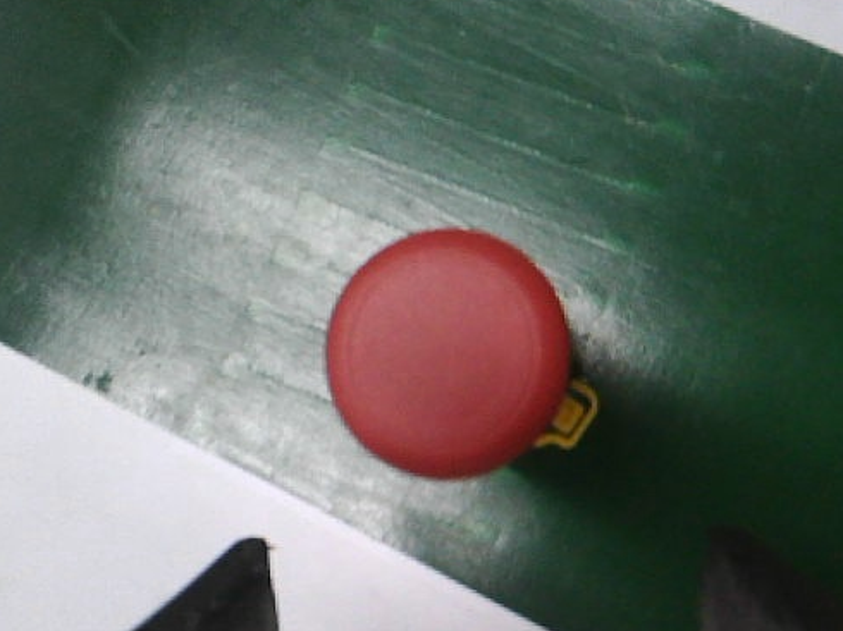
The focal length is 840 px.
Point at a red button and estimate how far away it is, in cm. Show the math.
Position in the image: (449, 339)
Edges: (449, 229), (449, 477)
Span in the image = 477 − 229 = 248 px
Real span ≈ 3.2 cm
Depth = focal length × real span ÷ span in the image = 840 × 3.2 ÷ 248 = 10.8 cm
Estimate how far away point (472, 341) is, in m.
0.108
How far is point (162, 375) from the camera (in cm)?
20.9
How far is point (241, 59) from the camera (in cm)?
21.0
